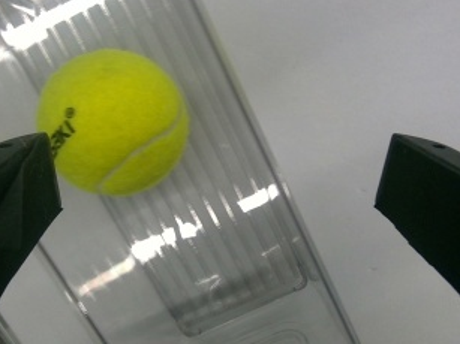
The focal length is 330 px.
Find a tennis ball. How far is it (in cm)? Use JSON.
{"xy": [111, 115], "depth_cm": 12.0}
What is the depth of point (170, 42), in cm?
17.9
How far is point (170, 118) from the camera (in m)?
0.13
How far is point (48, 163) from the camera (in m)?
0.09
